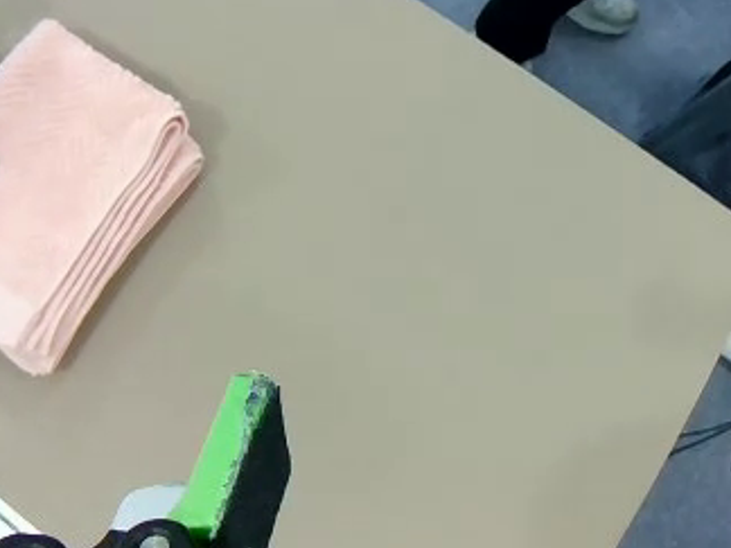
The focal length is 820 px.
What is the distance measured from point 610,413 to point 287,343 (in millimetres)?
289

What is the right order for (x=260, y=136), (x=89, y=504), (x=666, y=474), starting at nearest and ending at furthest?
(x=89, y=504)
(x=260, y=136)
(x=666, y=474)

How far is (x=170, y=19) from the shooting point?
2.431 feet

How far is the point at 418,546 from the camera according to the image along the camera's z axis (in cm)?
66.7

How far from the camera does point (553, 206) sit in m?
0.729

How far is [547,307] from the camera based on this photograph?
0.711 metres

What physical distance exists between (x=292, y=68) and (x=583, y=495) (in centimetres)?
46.6

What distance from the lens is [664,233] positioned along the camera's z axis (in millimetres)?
730

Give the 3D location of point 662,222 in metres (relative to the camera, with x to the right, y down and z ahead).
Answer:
(0.278, -0.046, 0.732)

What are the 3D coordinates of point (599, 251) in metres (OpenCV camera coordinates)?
(0.212, -0.019, 0.723)

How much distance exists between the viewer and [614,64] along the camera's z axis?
1764 mm

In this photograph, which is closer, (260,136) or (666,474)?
(260,136)

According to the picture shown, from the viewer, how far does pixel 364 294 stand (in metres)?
0.705

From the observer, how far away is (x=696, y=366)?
2.325 feet

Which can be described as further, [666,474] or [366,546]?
[666,474]

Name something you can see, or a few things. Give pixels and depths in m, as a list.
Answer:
- towel (39, 186): 0.650 m

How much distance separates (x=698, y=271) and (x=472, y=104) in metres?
0.266

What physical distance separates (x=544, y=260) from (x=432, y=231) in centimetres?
10.5
